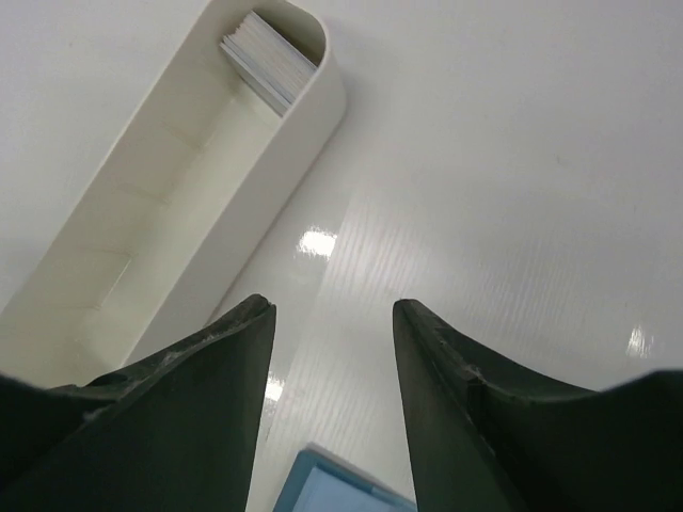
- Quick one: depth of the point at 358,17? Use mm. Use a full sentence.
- The estimated depth of the point at 358,17 from the camera is 350 mm.
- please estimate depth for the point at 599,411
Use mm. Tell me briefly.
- The depth at the point at 599,411 is 39 mm.
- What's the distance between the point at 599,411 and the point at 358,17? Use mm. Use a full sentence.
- As the crow flies, the point at 599,411 to the point at 358,17 is 377 mm.
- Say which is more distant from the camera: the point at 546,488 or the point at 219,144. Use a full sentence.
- As for the point at 546,488 and the point at 219,144, the farther away is the point at 219,144.
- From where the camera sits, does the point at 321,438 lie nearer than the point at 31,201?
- Yes
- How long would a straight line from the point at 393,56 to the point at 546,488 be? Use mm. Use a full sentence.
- Taking depth into account, the point at 393,56 and the point at 546,488 are 346 mm apart.
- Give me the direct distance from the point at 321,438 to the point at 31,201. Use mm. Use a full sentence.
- The distance from the point at 321,438 to the point at 31,201 is 344 mm.
